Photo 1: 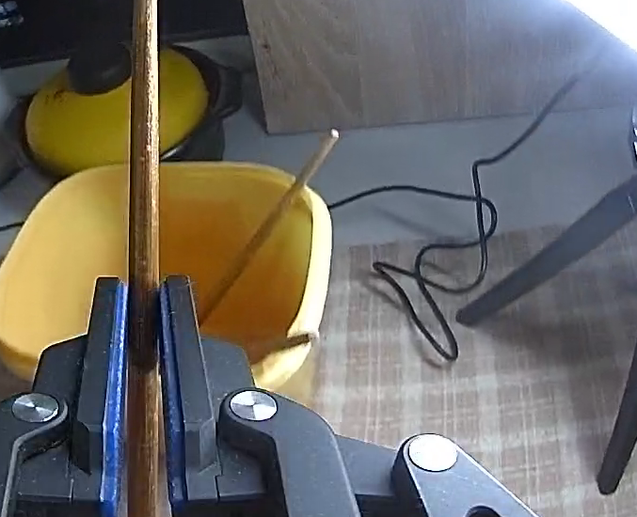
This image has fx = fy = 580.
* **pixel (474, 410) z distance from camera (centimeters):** 33
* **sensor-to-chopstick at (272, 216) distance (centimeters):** 26
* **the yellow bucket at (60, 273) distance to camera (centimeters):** 27
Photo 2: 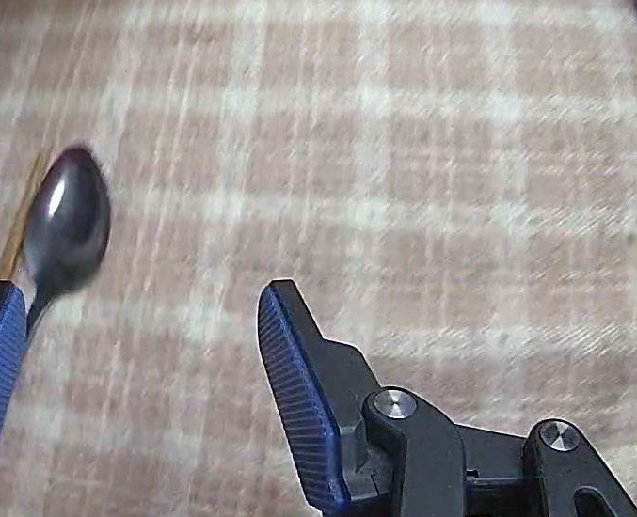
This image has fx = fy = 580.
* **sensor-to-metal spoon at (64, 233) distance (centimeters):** 17
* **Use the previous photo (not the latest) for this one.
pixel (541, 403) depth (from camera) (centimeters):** 33
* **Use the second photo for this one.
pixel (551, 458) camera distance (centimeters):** 8
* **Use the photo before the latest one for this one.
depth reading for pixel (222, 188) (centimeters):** 27
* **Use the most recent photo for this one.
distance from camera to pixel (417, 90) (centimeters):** 20
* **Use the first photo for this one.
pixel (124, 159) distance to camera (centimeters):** 37
